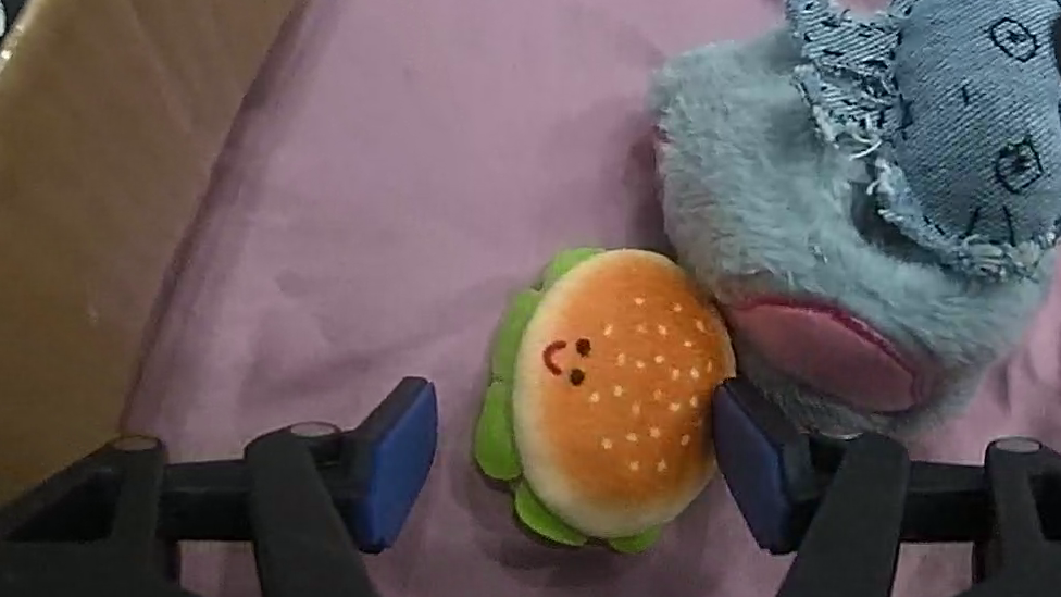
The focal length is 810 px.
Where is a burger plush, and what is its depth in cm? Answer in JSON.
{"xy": [610, 434], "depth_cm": 13.8}
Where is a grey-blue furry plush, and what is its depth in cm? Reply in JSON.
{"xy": [849, 260], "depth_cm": 13.3}
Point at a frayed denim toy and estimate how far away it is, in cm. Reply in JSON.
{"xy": [969, 119], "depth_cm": 12.7}
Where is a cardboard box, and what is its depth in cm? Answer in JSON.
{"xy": [175, 86], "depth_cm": 12.5}
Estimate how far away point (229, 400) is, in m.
0.155
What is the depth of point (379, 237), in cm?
17.4
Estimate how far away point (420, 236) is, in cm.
17.6
